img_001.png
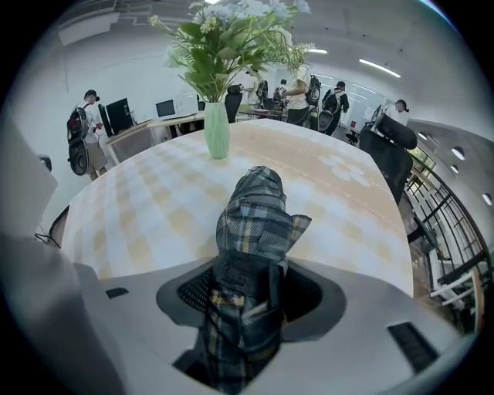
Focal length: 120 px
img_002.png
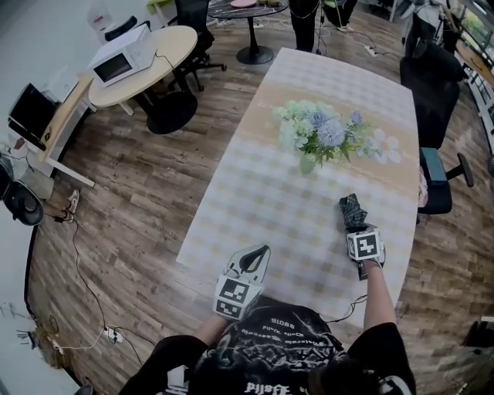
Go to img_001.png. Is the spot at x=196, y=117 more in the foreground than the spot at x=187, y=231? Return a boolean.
False
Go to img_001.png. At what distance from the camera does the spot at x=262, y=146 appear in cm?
About 38.0 cm.
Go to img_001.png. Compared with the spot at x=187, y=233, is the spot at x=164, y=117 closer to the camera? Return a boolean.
False
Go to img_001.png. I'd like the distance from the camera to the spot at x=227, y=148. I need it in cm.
27.9 cm or so.
